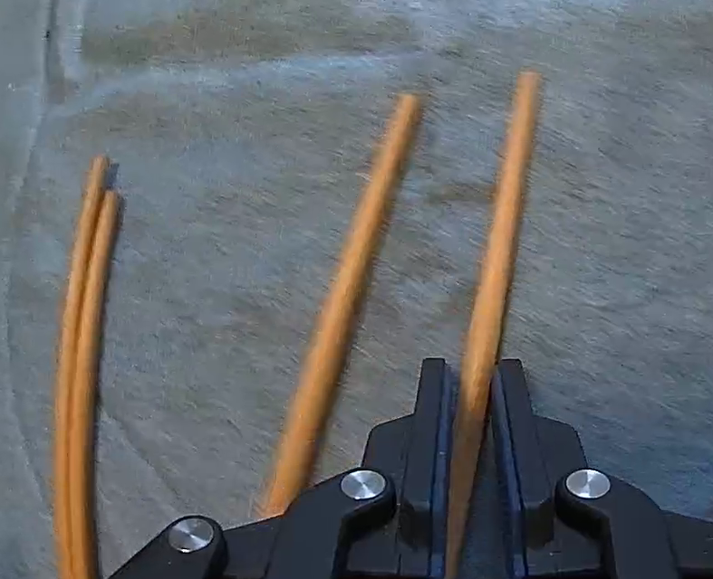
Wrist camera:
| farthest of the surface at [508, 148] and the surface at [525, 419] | surface at [508, 148] |
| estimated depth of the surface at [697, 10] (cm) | 12.7 |
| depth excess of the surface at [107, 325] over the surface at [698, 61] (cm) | 4.1 |
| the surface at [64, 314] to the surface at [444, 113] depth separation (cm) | 2.3 |
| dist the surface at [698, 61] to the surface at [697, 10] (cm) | 2.0 |
